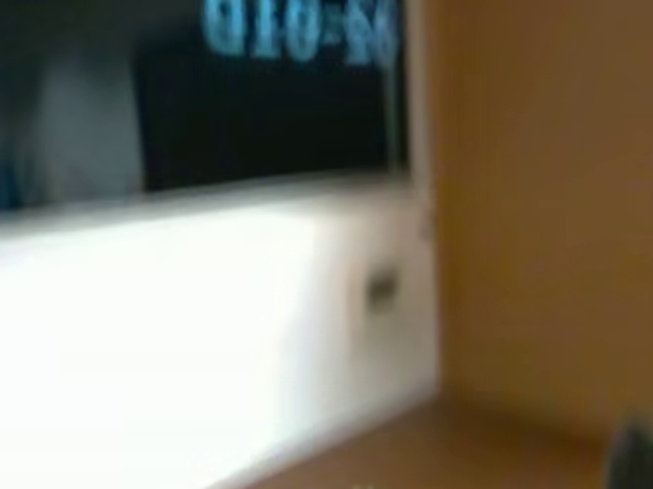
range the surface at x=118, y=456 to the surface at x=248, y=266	0.310 m
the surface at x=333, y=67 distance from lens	1.015 m
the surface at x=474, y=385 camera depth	1.214 m
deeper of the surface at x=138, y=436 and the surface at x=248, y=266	the surface at x=248, y=266
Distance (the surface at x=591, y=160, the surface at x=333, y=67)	0.418 m
